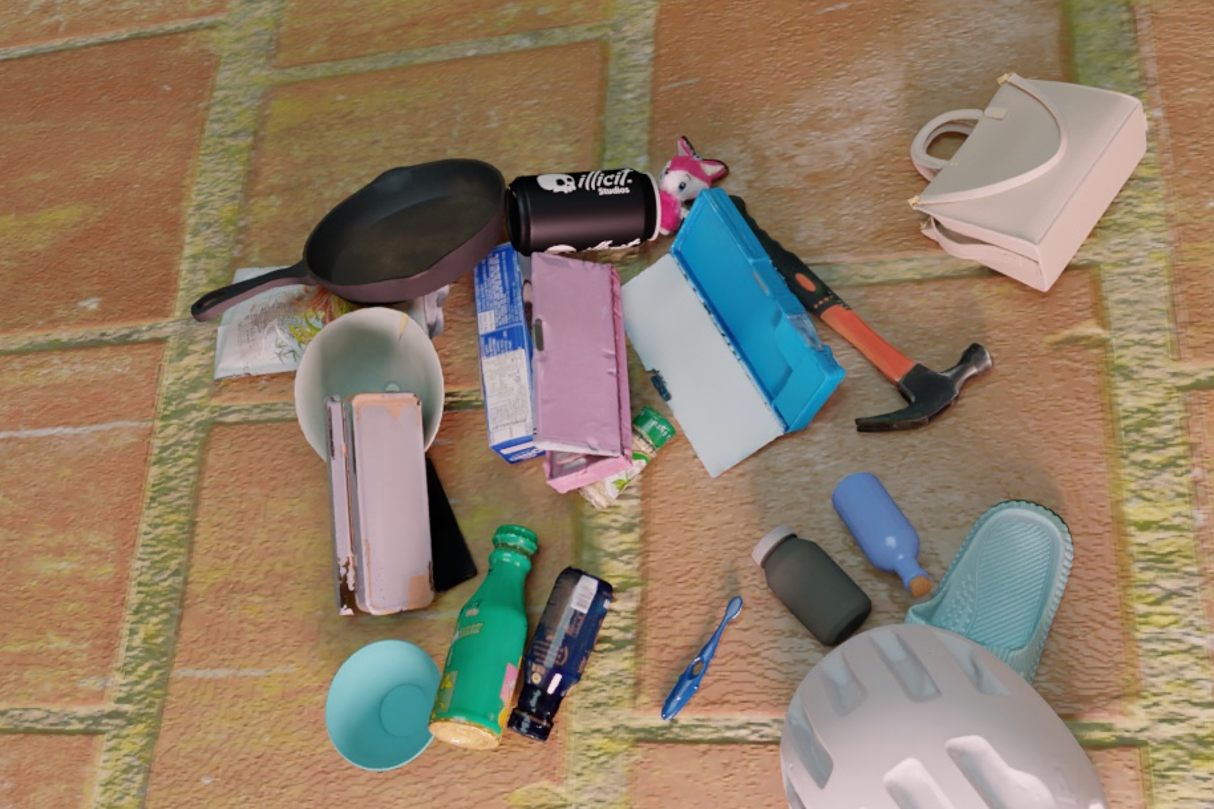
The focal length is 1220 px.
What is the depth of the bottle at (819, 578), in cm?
108.9
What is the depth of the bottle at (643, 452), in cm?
118.7
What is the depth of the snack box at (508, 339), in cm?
125.0
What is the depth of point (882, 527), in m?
1.045
